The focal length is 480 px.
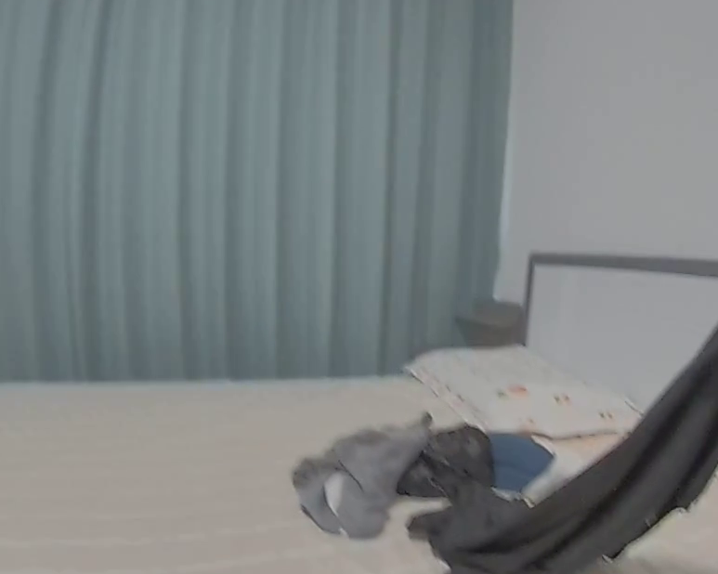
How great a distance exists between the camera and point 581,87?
1497 mm

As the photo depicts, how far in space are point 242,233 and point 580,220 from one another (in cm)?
118.2

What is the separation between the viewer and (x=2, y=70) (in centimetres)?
157.1

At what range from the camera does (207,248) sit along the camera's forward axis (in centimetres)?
178.1

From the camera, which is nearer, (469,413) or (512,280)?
(469,413)

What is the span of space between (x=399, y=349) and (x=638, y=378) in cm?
104.1

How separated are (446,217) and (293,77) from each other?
31.95 inches

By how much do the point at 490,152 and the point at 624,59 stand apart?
2.478ft

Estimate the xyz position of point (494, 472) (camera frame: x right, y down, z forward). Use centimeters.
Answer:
(23.7, 31.5, 77.1)

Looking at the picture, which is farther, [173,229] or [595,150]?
[173,229]

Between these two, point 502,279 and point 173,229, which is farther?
point 502,279

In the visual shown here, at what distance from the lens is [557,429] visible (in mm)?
1015

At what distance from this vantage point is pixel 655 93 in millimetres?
1165

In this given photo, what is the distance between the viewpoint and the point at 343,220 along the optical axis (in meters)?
1.886

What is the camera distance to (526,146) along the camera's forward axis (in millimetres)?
1840

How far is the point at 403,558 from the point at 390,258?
1.466m

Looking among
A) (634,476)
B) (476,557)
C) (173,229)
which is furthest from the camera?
(173,229)

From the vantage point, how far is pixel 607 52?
136.5 cm

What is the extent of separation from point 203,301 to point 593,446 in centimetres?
141.5

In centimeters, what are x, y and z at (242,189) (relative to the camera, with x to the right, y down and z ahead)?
(-42.9, -36.8, 179.7)

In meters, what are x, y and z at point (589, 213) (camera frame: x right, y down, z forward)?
(0.712, -0.251, 1.433)

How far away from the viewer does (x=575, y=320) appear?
1421mm

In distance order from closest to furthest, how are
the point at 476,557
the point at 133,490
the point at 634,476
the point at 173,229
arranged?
the point at 634,476, the point at 476,557, the point at 133,490, the point at 173,229
